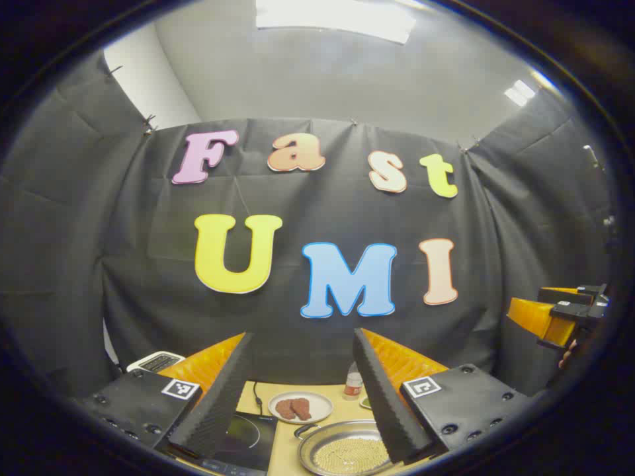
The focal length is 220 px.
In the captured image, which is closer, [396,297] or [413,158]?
[396,297]

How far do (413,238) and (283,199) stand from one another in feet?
1.909

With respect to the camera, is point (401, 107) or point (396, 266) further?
point (401, 107)

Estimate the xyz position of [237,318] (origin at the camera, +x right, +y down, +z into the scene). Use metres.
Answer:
(-0.291, 0.344, 0.690)

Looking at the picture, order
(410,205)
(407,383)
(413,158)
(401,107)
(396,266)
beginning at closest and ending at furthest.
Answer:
(407,383), (396,266), (410,205), (413,158), (401,107)

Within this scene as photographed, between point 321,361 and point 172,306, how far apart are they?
63.7 cm

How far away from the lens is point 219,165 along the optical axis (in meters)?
0.873

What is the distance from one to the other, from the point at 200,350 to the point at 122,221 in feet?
2.550

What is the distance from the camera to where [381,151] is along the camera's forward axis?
0.993 m

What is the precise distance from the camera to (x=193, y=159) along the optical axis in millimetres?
871

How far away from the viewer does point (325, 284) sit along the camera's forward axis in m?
0.754

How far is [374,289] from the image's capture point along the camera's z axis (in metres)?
0.757

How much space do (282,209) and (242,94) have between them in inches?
94.92

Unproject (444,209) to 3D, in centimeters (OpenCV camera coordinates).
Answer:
(63.2, -16.1, 90.3)

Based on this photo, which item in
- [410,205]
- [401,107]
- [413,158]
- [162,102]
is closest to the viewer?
[410,205]

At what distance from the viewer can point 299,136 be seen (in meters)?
0.973

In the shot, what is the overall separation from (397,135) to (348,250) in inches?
34.64

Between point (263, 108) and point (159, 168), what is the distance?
6.674 feet

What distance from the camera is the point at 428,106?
5.821ft

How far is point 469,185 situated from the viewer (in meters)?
0.969

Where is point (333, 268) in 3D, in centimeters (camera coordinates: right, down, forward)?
(5.9, 12.9, 77.1)

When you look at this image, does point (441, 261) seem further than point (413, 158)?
No

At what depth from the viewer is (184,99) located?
1.755m
